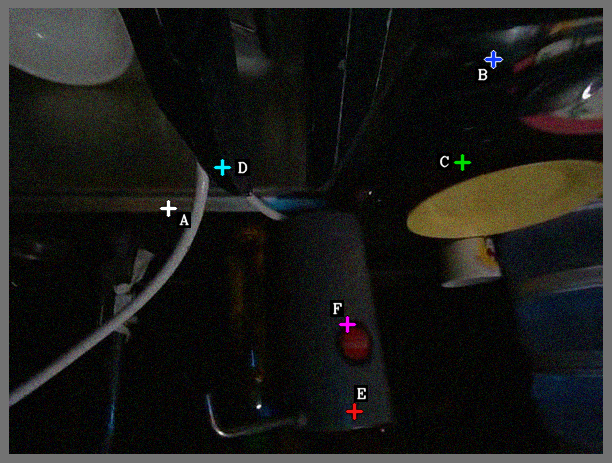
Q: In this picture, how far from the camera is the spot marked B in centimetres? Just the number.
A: 20.9
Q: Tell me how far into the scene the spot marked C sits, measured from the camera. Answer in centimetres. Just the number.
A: 35.8
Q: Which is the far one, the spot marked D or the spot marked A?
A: spot marked A
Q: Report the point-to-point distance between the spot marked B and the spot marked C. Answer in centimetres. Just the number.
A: 15.8
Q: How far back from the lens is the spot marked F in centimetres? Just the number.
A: 40.7
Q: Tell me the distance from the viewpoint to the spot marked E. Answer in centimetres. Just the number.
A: 38.2
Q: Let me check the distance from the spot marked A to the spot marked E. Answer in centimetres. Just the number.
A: 30.1
